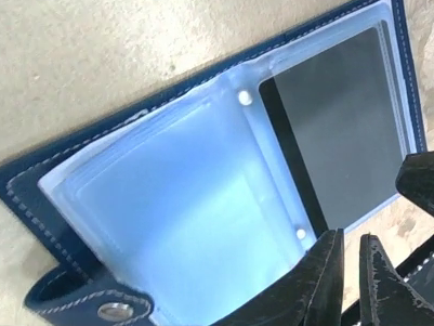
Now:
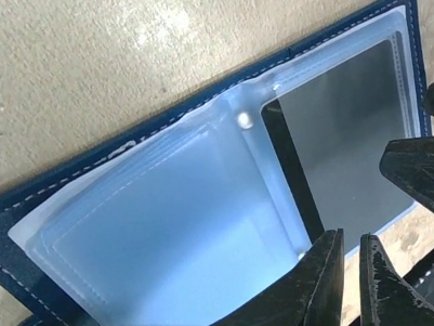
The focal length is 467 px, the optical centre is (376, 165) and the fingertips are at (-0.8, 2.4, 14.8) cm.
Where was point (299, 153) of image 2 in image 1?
[295, 130]
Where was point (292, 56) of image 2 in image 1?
[287, 41]
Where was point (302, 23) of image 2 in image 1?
[296, 12]
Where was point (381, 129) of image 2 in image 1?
[372, 113]
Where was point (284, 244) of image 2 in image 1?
[282, 216]
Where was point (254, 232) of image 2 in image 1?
[254, 202]
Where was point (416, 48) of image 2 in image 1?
[403, 38]
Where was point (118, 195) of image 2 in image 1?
[131, 154]
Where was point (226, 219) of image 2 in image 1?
[226, 184]
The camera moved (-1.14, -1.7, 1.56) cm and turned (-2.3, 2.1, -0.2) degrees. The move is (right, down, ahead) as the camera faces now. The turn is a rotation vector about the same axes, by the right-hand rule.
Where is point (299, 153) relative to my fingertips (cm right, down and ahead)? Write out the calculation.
Same point in image 1: (295, 130)
Lens distortion: small
Without the rotation = (295, 130) rotated by (2.3, -2.1, 0.2) degrees = (277, 110)
Shift in y = 110 - 153 = -43 px
Pixels from centre = 110 - 165 = -55 px
Depth = (focal length · move down - pixels from centre · move ahead) / shift = (467 · (-1.7) - (-55) · 1.56) / (-43) = (-793.9 - (-85.8)) / (-43) = -708.1 / (-43) = 16.5 cm
Right of the camera = (x - centre x) · depth / focal length = (299 - 376) · 16.5 / 467 = -2.7 cm
Down from the camera = (y - centre y) · depth / focal length = (153 - 165) · 16.5 / 467 = -0.4 cm
From the fingertips = (right, down, depth) - fingertips = (-2.7, -0.4, 16.5) - (-0.8, 2.4, 14.8) = (-1.9, -2.8, 1.7) cm
Between the fingers? no
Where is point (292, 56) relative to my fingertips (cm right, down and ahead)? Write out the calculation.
Same point in image 1: (287, 41)
Lens distortion: small
Without the rotation = (287, 41) rotated by (2.3, -2.1, 0.2) degrees = (268, 19)
Shift in y = 19 - 56 = -37 px
Pixels from centre = 19 - 165 = -146 px
Depth = (focal length · move down - pixels from centre · move ahead) / shift = (467 · (-1.7) - (-146) · 1.56) / (-37) = (-793.9 - (-227.76)) / (-37) = -566.14 / (-37) = 15.3 cm
Right of the camera = (x - centre x) · depth / focal length = (292 - 376) · 15.3 / 467 = -2.8 cm
Down from the camera = (y - centre y) · depth / focal length = (56 - 165) · 15.3 / 467 = -3.6 cm
From the fingertips = (right, down, depth) - fingertips = (-2.8, -3.6, 15.3) - (-0.8, 2.4, 14.8) = (-2.0, -6.0, 0.5) cm
Between the fingers? no
